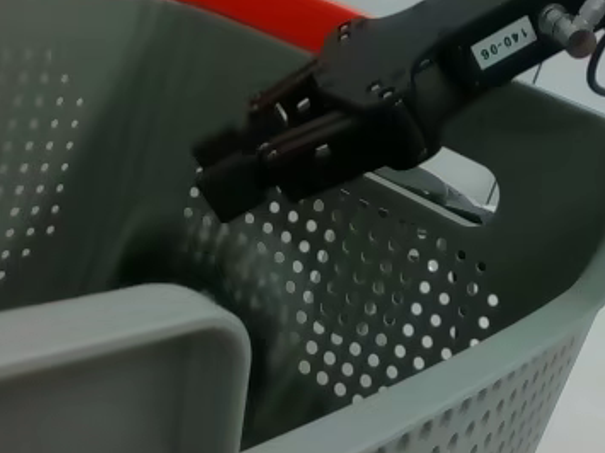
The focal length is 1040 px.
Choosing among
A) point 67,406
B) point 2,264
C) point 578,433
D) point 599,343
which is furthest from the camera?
point 599,343

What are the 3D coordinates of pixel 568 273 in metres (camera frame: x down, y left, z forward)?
(0.018, -0.099, 0.384)

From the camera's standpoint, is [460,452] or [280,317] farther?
[280,317]

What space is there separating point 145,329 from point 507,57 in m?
0.252

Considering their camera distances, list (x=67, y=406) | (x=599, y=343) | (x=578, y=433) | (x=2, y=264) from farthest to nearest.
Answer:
(x=599, y=343) → (x=578, y=433) → (x=2, y=264) → (x=67, y=406)

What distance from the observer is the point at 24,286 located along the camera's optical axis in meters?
0.478

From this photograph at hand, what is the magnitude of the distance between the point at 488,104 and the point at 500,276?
69 millimetres

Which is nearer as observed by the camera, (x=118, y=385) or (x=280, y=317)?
(x=118, y=385)

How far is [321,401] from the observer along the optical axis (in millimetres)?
461

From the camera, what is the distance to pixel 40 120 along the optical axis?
1.453 ft

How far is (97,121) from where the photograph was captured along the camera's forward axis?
1.531ft

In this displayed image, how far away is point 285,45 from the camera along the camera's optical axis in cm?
45.3

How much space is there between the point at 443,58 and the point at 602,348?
1.362 ft

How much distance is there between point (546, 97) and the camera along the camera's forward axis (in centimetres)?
39.1

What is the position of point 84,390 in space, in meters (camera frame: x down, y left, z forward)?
(0.019, 0.025, 0.122)

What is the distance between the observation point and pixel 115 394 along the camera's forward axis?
12.6cm

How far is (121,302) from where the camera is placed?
124mm

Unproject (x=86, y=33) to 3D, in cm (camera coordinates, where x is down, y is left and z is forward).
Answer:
(-8.2, 9.1, 44.1)

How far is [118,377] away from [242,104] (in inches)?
13.72

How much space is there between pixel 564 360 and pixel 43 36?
0.794ft

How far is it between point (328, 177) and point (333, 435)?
0.608 ft

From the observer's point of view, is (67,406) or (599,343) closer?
(67,406)

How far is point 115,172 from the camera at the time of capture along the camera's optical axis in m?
0.480
